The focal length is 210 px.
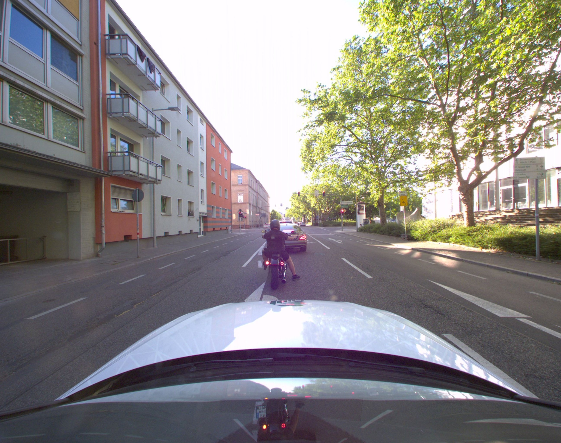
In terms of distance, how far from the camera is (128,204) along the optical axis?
481 inches

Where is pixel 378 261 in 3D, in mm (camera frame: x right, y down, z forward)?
(3496, 1523, 7822)

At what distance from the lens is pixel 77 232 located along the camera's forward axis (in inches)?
349

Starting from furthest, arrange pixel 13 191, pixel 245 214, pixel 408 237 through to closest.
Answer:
pixel 245 214
pixel 408 237
pixel 13 191

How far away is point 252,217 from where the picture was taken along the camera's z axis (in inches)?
1929

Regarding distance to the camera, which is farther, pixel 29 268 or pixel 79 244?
pixel 79 244

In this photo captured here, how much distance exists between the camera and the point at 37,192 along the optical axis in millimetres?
9034

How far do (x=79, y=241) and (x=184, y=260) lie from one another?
4.43m

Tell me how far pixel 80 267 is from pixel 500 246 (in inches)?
650

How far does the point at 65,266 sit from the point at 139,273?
3.53m

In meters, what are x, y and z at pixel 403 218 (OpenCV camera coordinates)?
(9.92, -0.11, 17.45)

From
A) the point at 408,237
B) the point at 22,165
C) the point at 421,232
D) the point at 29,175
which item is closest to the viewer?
the point at 22,165

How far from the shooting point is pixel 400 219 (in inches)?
696

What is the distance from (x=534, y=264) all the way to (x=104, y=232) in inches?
648

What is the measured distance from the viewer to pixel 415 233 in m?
14.2

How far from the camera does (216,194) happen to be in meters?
25.3

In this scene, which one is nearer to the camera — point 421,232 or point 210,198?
point 421,232

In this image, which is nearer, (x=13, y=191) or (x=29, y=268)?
(x=29, y=268)

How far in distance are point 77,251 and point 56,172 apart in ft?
10.6

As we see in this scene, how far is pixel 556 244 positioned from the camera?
277 inches

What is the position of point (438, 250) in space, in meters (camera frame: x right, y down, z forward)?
(7.41, 1.41, 10.09)

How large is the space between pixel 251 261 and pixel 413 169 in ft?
64.5

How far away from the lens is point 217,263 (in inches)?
320
